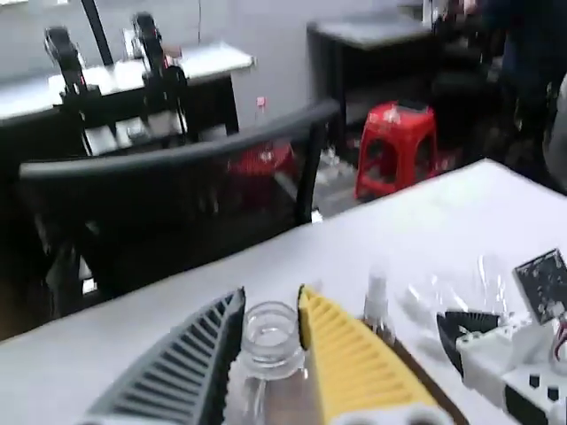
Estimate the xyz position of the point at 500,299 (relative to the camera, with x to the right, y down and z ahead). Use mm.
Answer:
(267, 110, 496)

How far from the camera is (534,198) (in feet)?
2.10

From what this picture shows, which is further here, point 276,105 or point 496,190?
point 276,105

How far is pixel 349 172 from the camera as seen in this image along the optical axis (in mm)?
2123

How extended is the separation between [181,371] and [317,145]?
71.7 cm

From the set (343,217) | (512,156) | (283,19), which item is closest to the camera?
(343,217)

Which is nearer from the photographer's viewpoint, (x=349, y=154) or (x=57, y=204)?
(x=57, y=204)

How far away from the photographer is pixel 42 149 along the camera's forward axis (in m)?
1.30

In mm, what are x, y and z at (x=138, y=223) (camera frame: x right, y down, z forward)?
(-271, 24, 744)

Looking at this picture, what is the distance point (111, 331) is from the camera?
527 mm

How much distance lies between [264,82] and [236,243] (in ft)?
5.58

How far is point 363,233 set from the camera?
62.4 cm

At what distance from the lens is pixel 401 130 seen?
176.5cm

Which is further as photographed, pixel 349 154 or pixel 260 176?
pixel 349 154

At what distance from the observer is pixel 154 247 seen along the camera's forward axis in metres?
0.79

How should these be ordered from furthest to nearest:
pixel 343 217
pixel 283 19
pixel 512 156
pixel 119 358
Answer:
1. pixel 283 19
2. pixel 512 156
3. pixel 343 217
4. pixel 119 358

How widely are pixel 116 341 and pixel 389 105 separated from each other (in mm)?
1732

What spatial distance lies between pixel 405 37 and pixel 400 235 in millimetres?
1660

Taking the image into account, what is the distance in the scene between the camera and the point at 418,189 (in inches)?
27.43

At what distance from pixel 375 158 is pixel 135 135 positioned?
127.5cm

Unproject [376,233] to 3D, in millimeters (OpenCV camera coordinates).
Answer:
(144, 35, 621)

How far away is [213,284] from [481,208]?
435mm

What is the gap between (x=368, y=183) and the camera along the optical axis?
1.92 metres
